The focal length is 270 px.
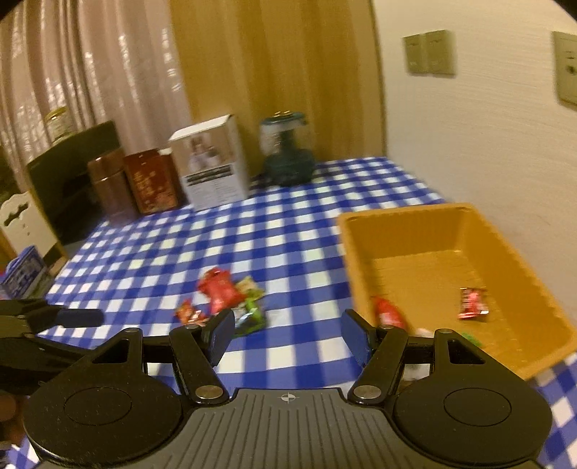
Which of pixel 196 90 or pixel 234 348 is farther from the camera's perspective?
pixel 196 90

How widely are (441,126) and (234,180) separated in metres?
0.453

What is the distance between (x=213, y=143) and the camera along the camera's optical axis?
52.3 centimetres

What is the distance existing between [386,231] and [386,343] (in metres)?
0.296

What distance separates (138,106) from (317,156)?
1.245 m

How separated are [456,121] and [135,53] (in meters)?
1.618

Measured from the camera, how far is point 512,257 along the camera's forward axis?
0.235m

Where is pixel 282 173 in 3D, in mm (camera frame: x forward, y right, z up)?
(601, -10, 175)

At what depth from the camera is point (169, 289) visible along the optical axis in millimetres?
394

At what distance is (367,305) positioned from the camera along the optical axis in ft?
0.741

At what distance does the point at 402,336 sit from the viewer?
86mm

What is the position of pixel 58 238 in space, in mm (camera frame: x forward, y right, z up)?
(842, -974, 49)

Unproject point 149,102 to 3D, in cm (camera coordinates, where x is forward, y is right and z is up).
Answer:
(125.1, -80.6, 85.8)

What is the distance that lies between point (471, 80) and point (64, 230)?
4.407 ft

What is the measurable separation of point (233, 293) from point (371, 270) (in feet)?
0.605

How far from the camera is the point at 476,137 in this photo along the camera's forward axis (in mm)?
334

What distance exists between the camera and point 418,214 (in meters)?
0.341

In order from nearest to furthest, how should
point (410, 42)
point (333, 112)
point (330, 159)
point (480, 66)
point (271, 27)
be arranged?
point (480, 66) → point (410, 42) → point (271, 27) → point (333, 112) → point (330, 159)

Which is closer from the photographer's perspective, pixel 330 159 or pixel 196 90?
pixel 196 90

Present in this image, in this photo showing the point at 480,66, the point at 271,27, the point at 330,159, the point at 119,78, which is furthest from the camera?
the point at 119,78

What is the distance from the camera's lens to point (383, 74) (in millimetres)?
576

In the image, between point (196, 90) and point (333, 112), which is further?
point (333, 112)

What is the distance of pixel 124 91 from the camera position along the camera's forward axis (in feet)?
3.847
